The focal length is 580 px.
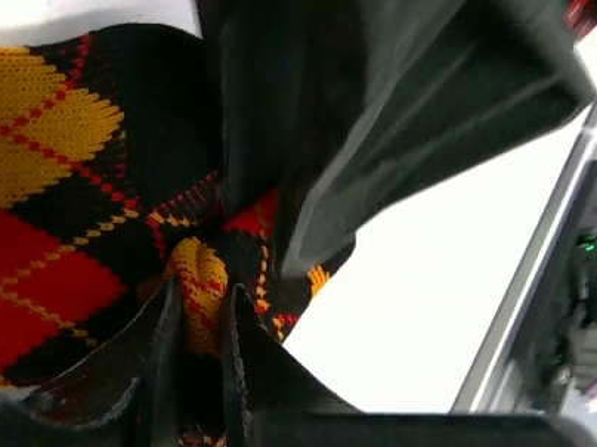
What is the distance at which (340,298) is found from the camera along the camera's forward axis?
0.751 feet

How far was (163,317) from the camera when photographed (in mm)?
112

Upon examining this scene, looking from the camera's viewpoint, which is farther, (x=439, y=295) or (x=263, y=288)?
(x=439, y=295)

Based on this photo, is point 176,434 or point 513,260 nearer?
point 176,434

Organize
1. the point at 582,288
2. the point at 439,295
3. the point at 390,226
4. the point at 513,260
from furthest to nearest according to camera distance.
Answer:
the point at 582,288, the point at 513,260, the point at 439,295, the point at 390,226

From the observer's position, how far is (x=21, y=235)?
0.403 feet

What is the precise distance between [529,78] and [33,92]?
0.334ft

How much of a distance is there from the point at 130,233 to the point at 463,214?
0.210 meters

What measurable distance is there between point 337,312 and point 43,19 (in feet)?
0.480

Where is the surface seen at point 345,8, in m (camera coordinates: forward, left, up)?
(0.072, -0.006, 0.026)

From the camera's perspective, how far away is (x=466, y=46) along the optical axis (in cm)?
11.1

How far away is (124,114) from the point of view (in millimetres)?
140

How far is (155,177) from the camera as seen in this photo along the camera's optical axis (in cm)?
14.6

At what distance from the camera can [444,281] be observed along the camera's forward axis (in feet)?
0.963

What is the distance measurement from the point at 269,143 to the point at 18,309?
0.071m

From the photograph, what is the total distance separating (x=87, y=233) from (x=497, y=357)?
268mm

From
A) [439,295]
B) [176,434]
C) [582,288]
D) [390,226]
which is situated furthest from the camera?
[582,288]

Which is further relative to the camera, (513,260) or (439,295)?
(513,260)

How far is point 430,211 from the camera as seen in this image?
28.4 cm

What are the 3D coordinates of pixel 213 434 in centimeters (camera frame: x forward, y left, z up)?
(13.7, 2.0, -5.1)

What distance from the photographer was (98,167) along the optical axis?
135 mm

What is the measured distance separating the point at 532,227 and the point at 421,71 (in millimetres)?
301

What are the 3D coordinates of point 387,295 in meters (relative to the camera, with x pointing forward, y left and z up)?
(0.255, -0.038, -0.031)
